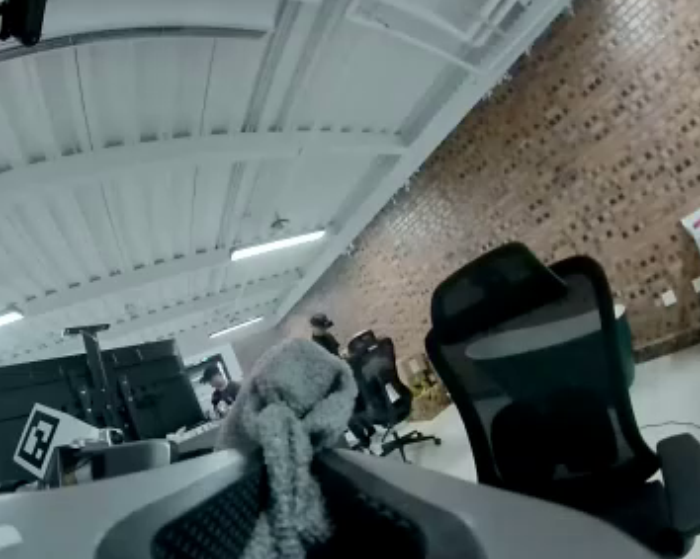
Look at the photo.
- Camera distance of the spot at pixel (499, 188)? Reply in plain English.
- It's roughly 2.52m from the lens.
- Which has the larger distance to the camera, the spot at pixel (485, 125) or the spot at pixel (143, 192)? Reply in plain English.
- The spot at pixel (485, 125) is further away.
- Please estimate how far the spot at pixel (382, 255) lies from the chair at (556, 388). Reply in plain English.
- Close to 3.16m.
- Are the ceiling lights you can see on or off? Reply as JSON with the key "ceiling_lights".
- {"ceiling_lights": "on"}
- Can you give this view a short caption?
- Fuzzy grey cloth held up in an office
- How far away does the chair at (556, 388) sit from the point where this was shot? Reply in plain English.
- About 0.65m.
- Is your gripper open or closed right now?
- Closed, pinching something
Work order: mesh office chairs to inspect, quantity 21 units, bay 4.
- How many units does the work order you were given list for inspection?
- The work order lists 21 units for inspection.
